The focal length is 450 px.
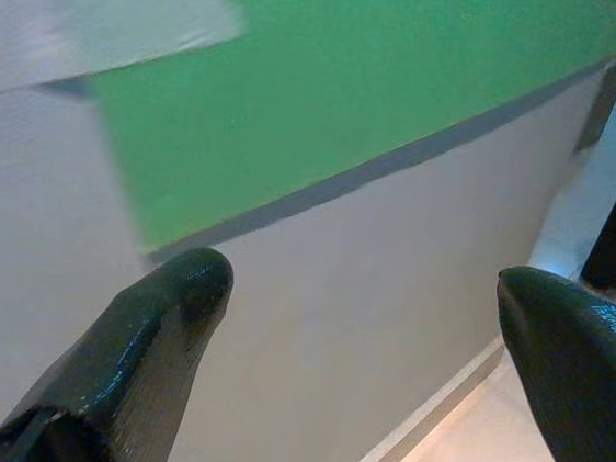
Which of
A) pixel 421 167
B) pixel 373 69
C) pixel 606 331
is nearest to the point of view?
pixel 606 331

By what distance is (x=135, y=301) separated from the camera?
0.076m

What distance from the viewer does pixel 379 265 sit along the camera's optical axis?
0.425 metres

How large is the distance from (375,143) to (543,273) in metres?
0.247

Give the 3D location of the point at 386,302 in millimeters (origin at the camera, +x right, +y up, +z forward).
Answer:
(84, -77, 472)

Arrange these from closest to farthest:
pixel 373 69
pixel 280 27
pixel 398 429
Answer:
1. pixel 280 27
2. pixel 373 69
3. pixel 398 429

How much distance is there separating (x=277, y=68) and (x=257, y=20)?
0.091ft

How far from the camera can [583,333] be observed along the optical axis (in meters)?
0.069

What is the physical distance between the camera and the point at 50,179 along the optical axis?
203 millimetres

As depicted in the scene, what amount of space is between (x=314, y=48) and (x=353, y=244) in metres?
0.175

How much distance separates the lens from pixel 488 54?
0.361 meters

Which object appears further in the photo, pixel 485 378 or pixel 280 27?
pixel 485 378

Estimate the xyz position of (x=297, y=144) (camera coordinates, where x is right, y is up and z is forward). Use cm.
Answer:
(-0.6, 5.3, 27.6)

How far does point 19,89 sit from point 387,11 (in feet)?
0.666

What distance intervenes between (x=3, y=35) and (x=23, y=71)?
1.3 cm

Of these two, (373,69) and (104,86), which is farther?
(373,69)

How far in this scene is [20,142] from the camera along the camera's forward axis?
0.620ft

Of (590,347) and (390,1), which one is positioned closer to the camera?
(590,347)

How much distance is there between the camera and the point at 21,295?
8.59 inches

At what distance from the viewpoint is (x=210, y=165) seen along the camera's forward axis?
24.4cm

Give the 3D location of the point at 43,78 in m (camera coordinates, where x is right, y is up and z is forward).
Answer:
(-0.106, 0.061, 0.182)

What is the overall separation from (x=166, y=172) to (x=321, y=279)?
0.589 ft

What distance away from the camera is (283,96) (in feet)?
0.829
